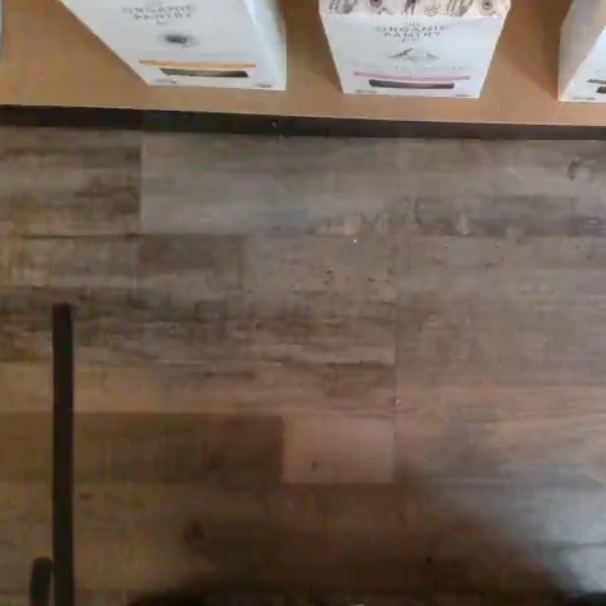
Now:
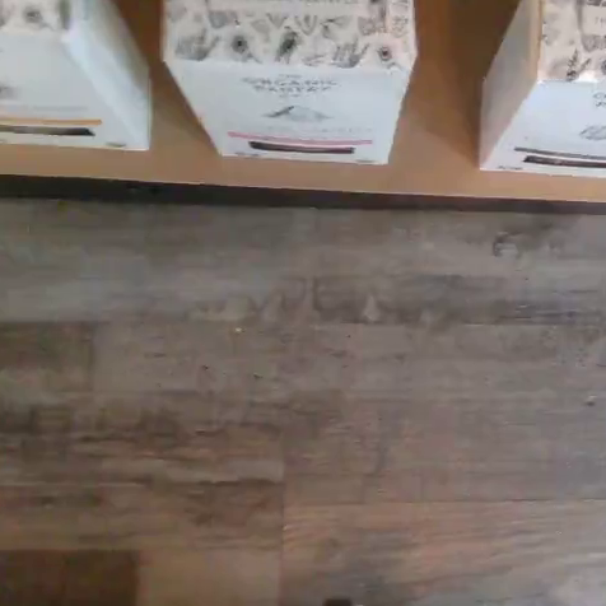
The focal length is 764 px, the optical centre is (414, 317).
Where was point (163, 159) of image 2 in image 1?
[297, 97]
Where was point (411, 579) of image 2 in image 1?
[498, 446]
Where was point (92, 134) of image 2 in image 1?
[247, 76]
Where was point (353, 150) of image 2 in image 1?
[453, 86]
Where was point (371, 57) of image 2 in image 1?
[476, 8]
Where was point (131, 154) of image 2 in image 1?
[273, 93]
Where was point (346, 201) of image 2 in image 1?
[445, 132]
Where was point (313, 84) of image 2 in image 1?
[428, 30]
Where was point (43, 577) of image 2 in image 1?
[207, 435]
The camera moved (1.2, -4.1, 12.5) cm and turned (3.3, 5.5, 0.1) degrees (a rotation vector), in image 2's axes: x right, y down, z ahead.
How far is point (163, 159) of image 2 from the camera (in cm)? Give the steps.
In image 1: (297, 97)
Lens distortion: small
With the camera's turn undone = (297, 97) rotated by (-3.3, -5.5, -0.1) degrees = (223, 140)
Shift in x = 223 - 163 = 60 px
Pixels from centre = 223 - 414 = -191 px
Depth = (focal length * move right - pixels from centre * move ahead) / shift = (764 * 1.2 - (-191) * 12.5) / 60 = (916.8 - (-2387.5)) / 60 = 3304.3 / 60 = 55.1 cm
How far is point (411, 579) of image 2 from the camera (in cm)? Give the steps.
In image 1: (498, 446)
Lens distortion: small
With the camera's turn undone = (498, 446) rotated by (-3.3, -5.5, -0.1) degrees = (425, 491)
Shift in y = 491 - 579 = -88 px
Pixels from centre = 491 - 317 = 174 px
Depth = (focal length * move down - pixels from centre * move ahead) / shift = (764 * (-4.1) - 174 * 12.5) / (-88) = (-3132.4 - 2175) / (-88) = -5307.4 / (-88) = 60.3 cm
